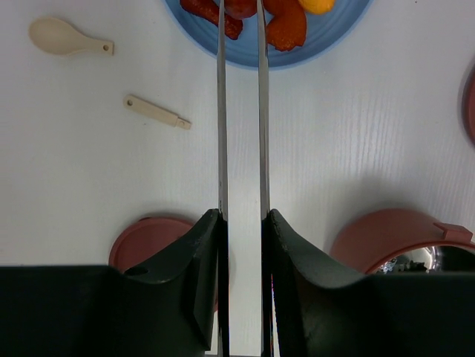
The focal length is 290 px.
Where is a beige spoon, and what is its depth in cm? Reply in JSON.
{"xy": [52, 35], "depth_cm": 27.5}
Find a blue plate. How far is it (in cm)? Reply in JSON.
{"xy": [327, 29], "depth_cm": 26.6}
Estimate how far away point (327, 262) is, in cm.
8.2
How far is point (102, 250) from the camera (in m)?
0.35
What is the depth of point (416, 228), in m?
0.25
